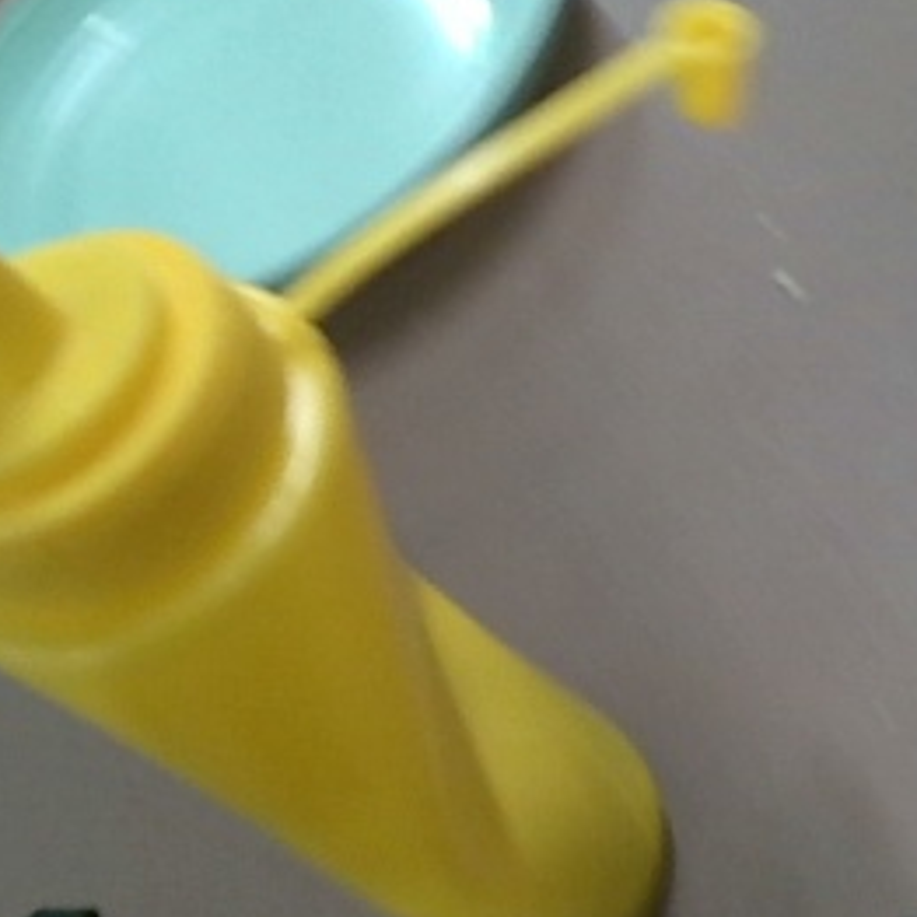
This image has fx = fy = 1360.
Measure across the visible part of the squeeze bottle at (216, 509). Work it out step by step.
Actual size ≈ 4.8 cm
Edges: (86, 715), (324, 340)
Size in pixels = √((324 − 86)² + (715 − 340)²) = 444 px
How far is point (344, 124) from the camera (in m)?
0.37
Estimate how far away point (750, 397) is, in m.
0.28
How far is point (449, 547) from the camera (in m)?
0.29
